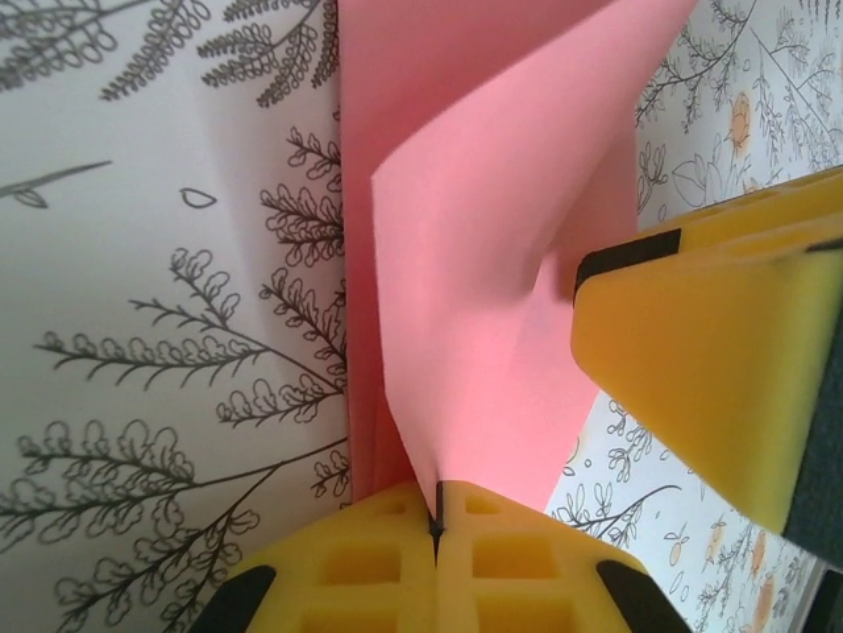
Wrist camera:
Using the gripper's own axes, the move from the fingertips to the pink paper sheet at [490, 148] is one centimetre right, six centimetres up and two centimetres forward.
